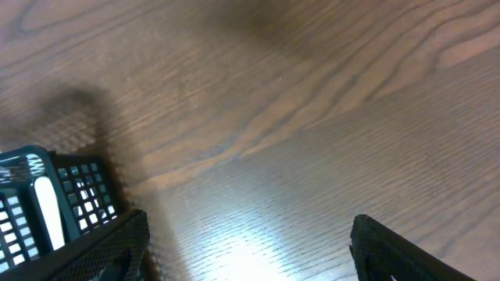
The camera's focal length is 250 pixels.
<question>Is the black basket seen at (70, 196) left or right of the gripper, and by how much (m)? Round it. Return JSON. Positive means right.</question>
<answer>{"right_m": -0.16}</answer>
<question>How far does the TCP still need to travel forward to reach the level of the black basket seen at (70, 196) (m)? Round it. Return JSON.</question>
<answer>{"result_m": 0.11}</answer>
